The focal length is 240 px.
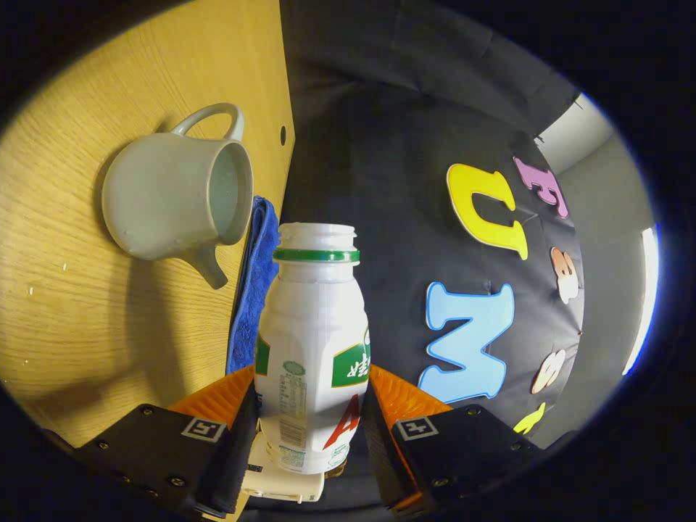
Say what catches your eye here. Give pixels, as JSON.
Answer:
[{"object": "wooden table", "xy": [60, 304]}]

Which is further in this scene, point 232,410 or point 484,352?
point 484,352

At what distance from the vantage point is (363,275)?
1.547ft

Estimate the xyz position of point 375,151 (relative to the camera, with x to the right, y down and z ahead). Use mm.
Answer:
(88, -339, 567)

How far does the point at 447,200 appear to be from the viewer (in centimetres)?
54.2

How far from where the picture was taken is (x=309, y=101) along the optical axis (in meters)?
0.553

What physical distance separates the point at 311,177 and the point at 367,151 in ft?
0.591

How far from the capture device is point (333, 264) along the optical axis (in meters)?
0.088

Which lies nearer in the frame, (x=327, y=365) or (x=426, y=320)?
(x=327, y=365)

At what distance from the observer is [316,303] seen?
84 millimetres

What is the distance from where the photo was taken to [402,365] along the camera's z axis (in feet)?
1.399

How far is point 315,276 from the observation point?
8.6 centimetres

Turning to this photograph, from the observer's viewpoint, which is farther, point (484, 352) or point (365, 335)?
point (484, 352)

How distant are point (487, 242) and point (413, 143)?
378 millimetres

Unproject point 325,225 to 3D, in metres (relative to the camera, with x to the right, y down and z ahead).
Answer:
(-0.008, -0.016, 0.089)

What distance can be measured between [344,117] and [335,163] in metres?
0.216

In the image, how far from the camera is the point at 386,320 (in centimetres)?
44.8
